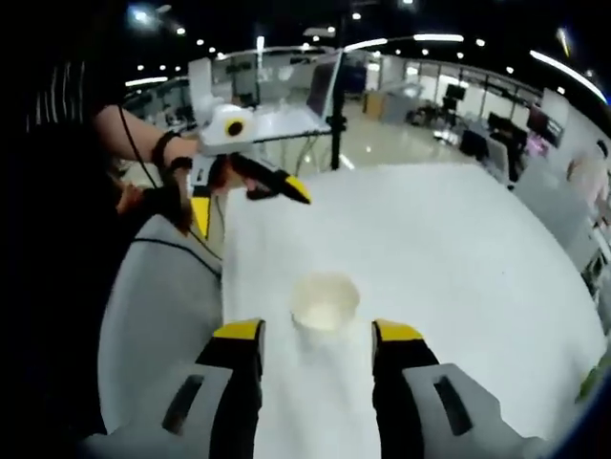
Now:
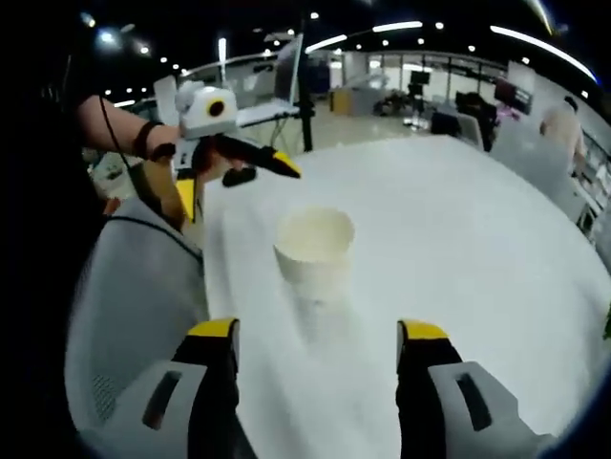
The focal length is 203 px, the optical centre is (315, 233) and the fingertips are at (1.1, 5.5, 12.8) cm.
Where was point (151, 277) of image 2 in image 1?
[172, 292]
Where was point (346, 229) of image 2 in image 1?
[352, 294]
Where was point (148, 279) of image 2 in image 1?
[171, 295]
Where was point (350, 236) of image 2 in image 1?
[357, 300]
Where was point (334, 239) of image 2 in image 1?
[342, 302]
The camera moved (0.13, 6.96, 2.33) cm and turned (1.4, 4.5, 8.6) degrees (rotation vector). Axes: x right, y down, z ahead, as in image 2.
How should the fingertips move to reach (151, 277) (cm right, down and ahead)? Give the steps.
In image 1: (172, 292)
Lens distortion: too large to triangulate
Depth by eye ~ 19.6 cm
Right of the camera ~ -21.5 cm
Down from the camera ~ 5.8 cm
Offset = (right, down, depth) - fingertips = (-21.5, 5.8, 19.6) - (1.1, 5.5, 12.8) = (-22.6, 0.3, 6.8) cm
If I closed now, would that point be between the fingertips? no
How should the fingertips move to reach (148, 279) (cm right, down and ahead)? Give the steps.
In image 1: (171, 295)
Lens distortion: too large to triangulate
Depth by eye ~ 18.9 cm
Right of the camera ~ -21.4 cm
Down from the camera ~ 5.9 cm
Offset = (right, down, depth) - fingertips = (-21.4, 5.9, 18.9) - (1.1, 5.5, 12.8) = (-22.5, 0.4, 6.1) cm
If I closed now, would that point be between the fingertips? no
